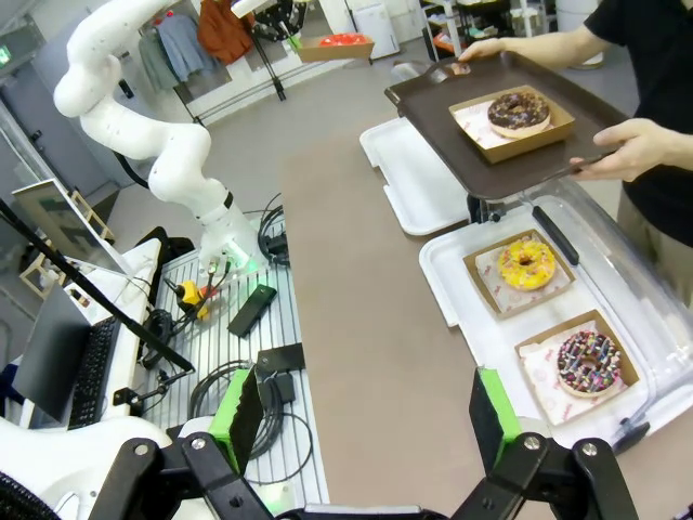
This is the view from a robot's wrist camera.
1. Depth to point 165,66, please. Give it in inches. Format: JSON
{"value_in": 137.8}
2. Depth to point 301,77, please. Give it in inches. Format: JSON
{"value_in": 163.2}
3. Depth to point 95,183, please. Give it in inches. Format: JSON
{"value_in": 159.1}
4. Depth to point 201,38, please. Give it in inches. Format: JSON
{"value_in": 133.3}
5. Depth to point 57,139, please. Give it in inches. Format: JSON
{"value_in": 136.5}
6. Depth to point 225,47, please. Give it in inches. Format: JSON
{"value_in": 138.5}
